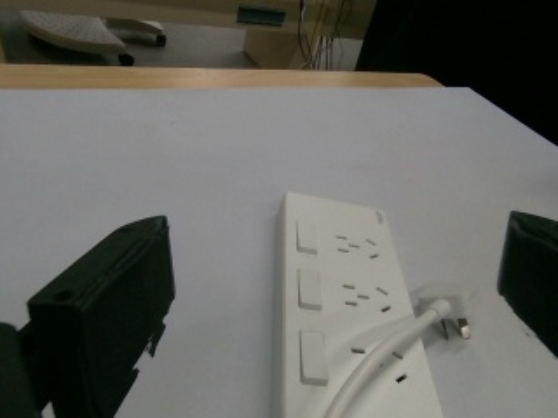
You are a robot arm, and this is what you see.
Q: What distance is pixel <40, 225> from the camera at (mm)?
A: 253 mm.
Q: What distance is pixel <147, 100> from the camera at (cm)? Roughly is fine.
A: 40 cm.
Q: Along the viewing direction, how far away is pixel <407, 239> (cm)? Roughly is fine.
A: 33 cm.
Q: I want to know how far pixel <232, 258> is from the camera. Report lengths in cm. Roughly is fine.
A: 27 cm.
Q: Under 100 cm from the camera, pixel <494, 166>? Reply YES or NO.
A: YES.
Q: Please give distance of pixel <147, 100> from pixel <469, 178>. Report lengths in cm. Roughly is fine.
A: 37 cm.
